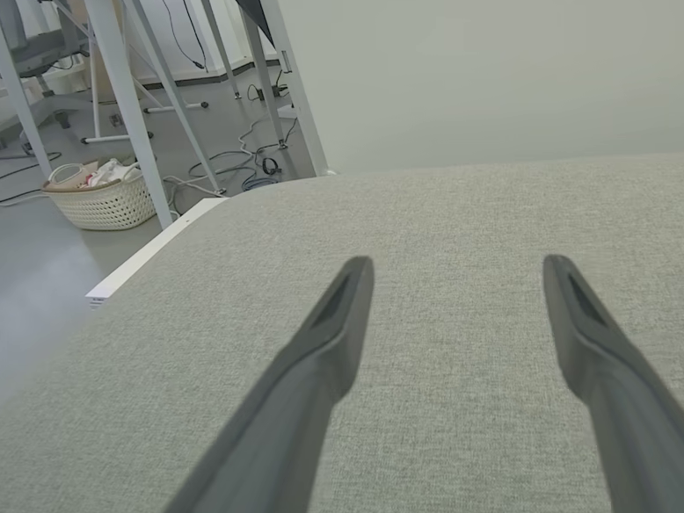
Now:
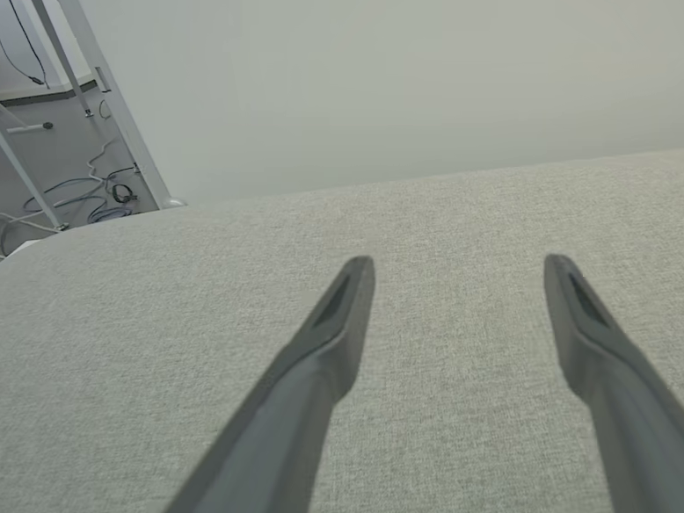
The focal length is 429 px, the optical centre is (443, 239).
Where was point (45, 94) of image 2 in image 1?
[204, 77]
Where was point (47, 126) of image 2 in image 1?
[204, 105]
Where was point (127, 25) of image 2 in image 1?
[312, 14]
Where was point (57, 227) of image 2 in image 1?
[217, 191]
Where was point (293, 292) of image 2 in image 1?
[477, 243]
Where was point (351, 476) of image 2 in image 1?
[554, 389]
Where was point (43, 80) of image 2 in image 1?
[203, 65]
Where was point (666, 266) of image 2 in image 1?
out of view
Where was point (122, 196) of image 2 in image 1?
[269, 168]
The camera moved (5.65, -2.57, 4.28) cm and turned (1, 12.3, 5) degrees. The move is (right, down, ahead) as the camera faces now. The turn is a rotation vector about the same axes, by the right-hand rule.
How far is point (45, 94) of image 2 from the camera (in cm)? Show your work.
Match in image 1: (204, 77)
Lens distortion: too large to triangulate
Depth ≈ 222.6 cm
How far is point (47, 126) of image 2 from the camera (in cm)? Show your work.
Match in image 1: (204, 105)
Lens distortion: too large to triangulate
Depth ≈ 202.6 cm
